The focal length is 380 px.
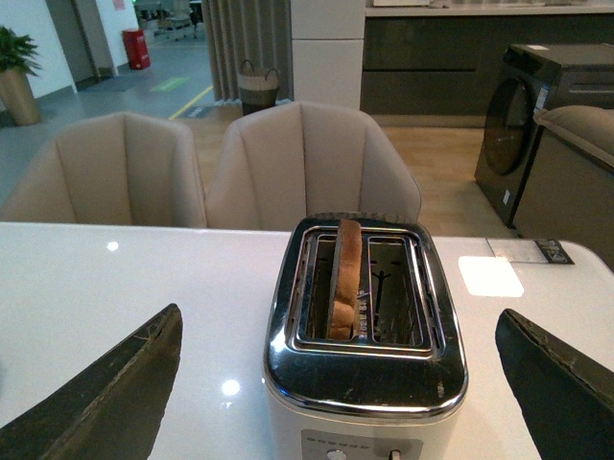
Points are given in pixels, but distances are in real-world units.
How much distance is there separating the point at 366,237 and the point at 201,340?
285mm

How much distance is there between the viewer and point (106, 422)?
0.068 meters

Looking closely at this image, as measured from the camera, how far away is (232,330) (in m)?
0.550

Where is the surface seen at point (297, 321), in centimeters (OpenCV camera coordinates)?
(-0.7, 7.1, 31.0)

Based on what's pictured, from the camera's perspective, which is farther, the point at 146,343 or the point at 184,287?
the point at 184,287

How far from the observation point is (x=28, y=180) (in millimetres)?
854

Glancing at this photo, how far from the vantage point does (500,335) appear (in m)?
0.099

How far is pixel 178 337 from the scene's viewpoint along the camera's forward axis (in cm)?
9.8

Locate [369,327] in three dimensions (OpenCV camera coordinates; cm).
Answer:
(4.9, 7.3, 30.0)

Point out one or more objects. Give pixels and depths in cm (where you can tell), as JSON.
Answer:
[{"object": "bread", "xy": [342, 278], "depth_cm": 30.8}, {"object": "button", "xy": [337, 454]}]

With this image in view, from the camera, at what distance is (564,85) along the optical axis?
1712 millimetres

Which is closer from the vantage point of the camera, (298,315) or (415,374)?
(415,374)

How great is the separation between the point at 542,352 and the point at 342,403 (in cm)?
19.2

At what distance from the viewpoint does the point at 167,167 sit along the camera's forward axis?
0.857 metres

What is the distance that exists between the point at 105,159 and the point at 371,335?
2.751 feet

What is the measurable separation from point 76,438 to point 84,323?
0.588 meters

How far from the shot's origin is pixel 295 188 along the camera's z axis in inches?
36.70

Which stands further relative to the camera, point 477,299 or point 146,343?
point 477,299
